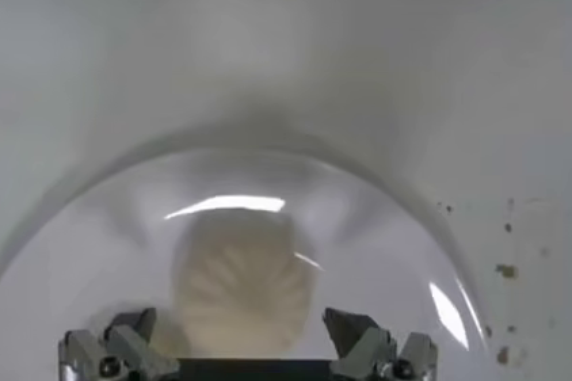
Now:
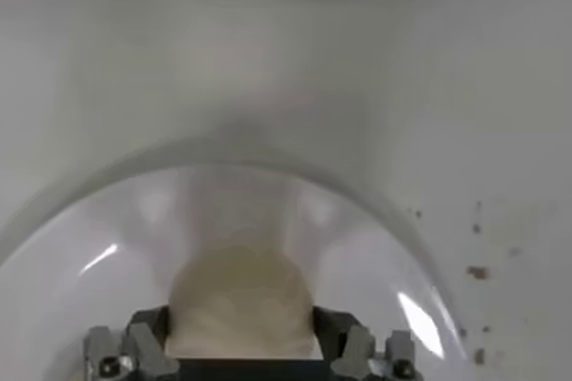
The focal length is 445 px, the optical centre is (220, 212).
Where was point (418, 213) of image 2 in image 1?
[448, 208]
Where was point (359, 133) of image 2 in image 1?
[390, 118]
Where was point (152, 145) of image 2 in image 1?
[170, 123]
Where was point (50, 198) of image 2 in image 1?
[61, 176]
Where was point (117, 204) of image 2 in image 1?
[132, 184]
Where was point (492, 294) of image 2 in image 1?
[521, 293]
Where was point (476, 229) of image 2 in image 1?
[508, 228]
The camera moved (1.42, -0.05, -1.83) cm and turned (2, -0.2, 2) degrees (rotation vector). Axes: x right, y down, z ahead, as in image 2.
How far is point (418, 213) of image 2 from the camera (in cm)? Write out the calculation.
Match in image 1: (448, 208)
Lens distortion: small
With the camera's turn undone = (448, 208) rotated by (-2, 0.2, -2) degrees = (450, 216)
Parallax in x = 450 - 418 = 32 px
Pixels from centre = 450 - 220 = 230 px
Depth = (focal length × move right - pixels from centre × move ahead) / parallax = (445 × 1.42 - 230 × (-1.83)) / 32 = (631.9 - (-420.9)) / 32 = 1052.8 / 32 = 32.9 cm
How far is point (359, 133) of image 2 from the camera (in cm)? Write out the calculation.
Match in image 1: (390, 118)
Lens distortion: small
With the camera's turn undone = (390, 118) rotated by (-2, 0.2, -2) degrees = (387, 128)
Parallax in x = 387 - 359 = 28 px
Pixels from centre = 387 - 220 = 167 px
Depth = (focal length × move right - pixels from centre × move ahead) / parallax = (445 × 1.42 - 167 × (-1.83)) / 28 = (631.9 - (-305.61)) / 28 = 937.51 / 28 = 33.5 cm
